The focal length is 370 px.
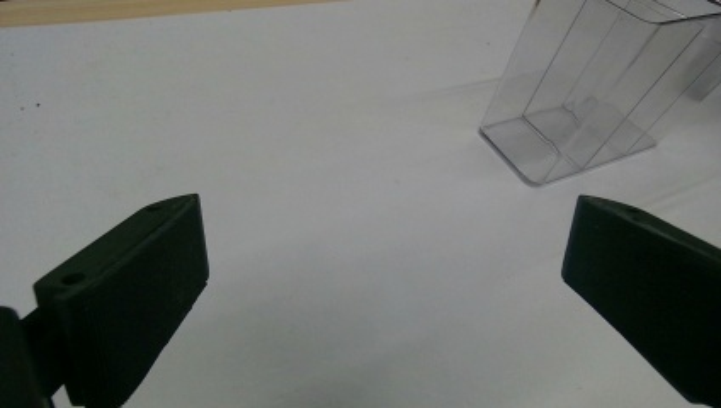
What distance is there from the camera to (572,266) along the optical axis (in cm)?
9.4

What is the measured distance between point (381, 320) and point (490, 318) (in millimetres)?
52

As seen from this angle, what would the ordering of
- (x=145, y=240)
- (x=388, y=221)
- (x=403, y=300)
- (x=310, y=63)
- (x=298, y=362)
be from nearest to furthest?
(x=145, y=240) < (x=298, y=362) < (x=403, y=300) < (x=388, y=221) < (x=310, y=63)

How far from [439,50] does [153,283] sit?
313 millimetres

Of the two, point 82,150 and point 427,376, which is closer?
point 427,376

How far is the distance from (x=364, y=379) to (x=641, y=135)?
0.24 metres

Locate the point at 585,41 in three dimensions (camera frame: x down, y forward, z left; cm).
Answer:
(-7.8, 17.6, -10.8)

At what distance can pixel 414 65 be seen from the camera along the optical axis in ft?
0.99

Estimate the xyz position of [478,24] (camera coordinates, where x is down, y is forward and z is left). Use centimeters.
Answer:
(-17.7, 36.1, -11.6)

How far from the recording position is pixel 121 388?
60 millimetres

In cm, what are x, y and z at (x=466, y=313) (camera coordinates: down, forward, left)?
(5.2, 17.4, -5.0)

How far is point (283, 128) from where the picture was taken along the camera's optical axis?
237mm

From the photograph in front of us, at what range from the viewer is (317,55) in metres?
0.29

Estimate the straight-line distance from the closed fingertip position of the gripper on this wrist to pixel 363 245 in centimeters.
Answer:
7.9

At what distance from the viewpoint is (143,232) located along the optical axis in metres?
0.07

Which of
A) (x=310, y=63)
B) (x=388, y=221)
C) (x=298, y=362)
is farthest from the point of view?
(x=310, y=63)

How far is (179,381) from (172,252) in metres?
0.10

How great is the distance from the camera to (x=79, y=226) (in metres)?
0.18

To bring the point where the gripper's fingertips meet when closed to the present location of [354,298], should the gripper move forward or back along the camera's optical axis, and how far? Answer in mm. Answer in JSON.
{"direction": "forward", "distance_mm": 59}

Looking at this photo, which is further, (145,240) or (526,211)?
(526,211)

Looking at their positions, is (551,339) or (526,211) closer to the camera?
(551,339)

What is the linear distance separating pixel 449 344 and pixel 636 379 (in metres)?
0.09

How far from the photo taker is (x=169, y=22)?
30.0 cm

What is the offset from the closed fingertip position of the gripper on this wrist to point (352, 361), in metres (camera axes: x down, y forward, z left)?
(0.058, 0.041, 0.013)

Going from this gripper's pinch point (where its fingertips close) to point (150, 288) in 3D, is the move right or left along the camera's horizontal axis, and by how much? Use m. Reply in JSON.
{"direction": "left", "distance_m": 0.048}

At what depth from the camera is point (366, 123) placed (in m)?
0.25

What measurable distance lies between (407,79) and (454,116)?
52 millimetres
